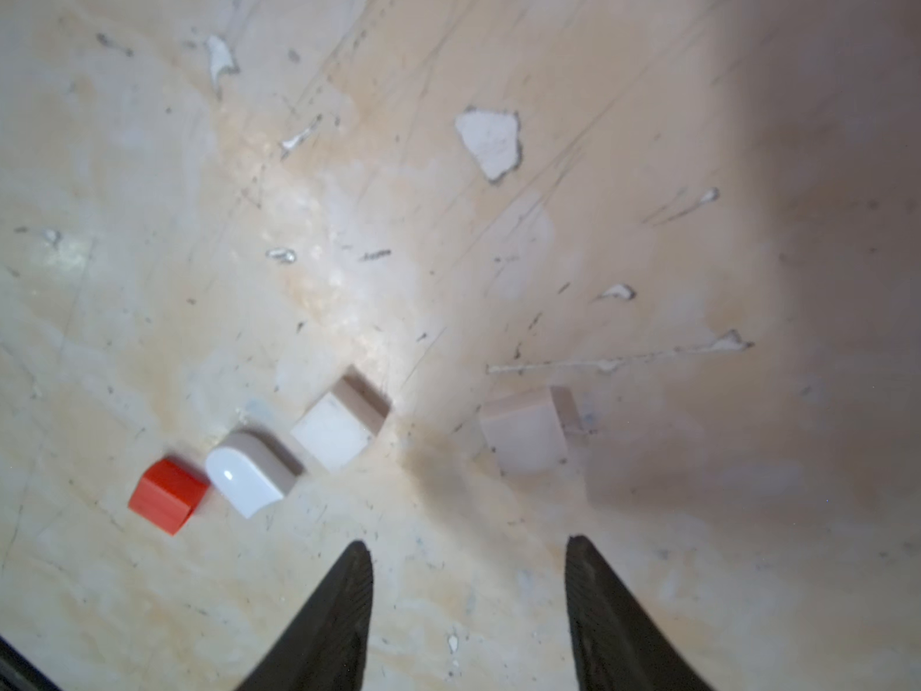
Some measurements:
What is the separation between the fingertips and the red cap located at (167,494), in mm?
approx 90 mm
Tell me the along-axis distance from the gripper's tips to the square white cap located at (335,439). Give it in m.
Looks like 0.015 m.
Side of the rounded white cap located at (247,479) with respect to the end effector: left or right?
Pretty sure it's left.
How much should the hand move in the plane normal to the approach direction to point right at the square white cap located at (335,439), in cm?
It's 3.4 cm left and 2.2 cm up in the gripper's frame.
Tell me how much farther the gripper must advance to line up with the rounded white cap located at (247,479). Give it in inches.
0.7 in ahead.
